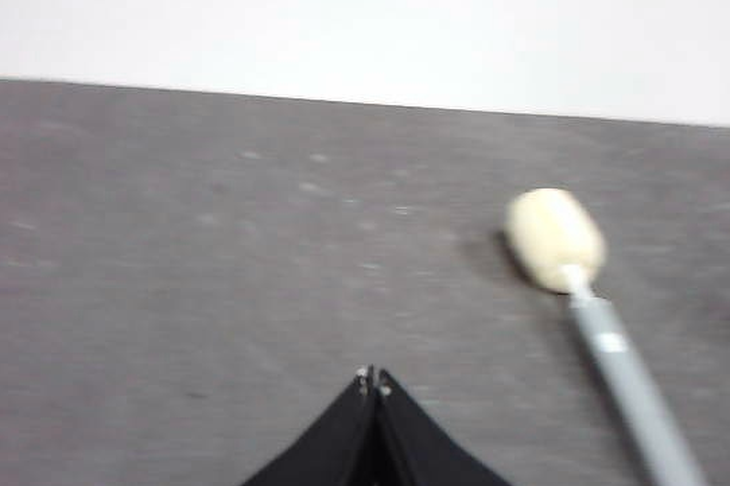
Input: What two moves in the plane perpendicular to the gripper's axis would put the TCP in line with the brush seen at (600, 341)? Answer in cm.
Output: Right 13.3 centimeters, down 9.5 centimeters.
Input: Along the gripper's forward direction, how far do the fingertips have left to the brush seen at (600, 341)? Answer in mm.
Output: 208 millimeters.
